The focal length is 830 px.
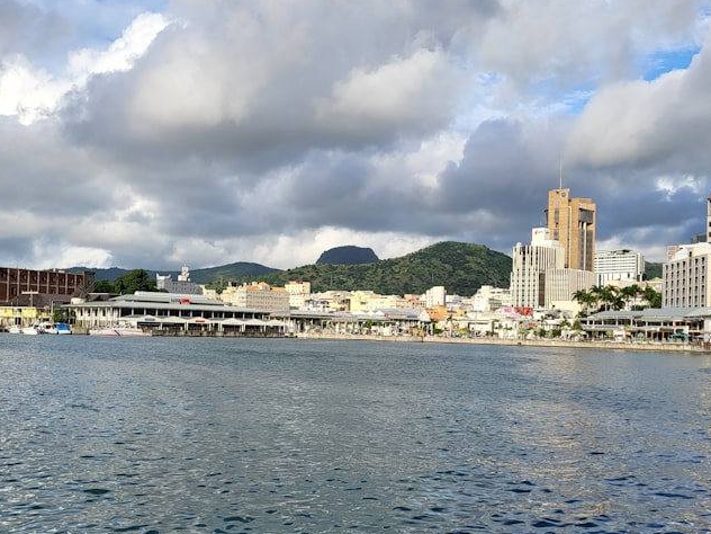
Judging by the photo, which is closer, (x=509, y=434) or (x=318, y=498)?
(x=318, y=498)

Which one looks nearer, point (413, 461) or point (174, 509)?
point (174, 509)

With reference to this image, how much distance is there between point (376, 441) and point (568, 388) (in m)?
41.4

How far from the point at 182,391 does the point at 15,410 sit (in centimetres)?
1514

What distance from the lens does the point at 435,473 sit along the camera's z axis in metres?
24.5

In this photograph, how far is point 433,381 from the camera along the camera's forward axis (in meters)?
72.3

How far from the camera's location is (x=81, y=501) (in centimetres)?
1929

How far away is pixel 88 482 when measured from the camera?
2164cm

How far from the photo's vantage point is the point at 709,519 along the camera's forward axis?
19188 millimetres

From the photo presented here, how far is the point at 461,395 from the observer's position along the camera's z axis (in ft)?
185

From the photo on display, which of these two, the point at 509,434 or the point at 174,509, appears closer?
the point at 174,509

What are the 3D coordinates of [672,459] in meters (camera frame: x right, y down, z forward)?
(11.19, 6.80, 29.22)

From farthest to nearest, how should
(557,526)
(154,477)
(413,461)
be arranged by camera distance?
(413,461) → (154,477) → (557,526)

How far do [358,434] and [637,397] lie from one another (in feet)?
112

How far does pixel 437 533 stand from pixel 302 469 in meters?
8.08

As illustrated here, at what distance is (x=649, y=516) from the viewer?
19.4m

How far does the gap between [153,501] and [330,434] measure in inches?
564

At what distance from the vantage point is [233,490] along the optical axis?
20945mm

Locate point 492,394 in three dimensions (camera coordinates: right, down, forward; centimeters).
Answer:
(968, 909, 5851)

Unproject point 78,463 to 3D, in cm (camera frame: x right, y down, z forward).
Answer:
(-843, 597, 2465)

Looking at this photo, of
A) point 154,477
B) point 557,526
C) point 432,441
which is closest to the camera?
point 557,526

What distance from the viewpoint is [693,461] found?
28686 mm

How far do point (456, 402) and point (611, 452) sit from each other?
20.4m
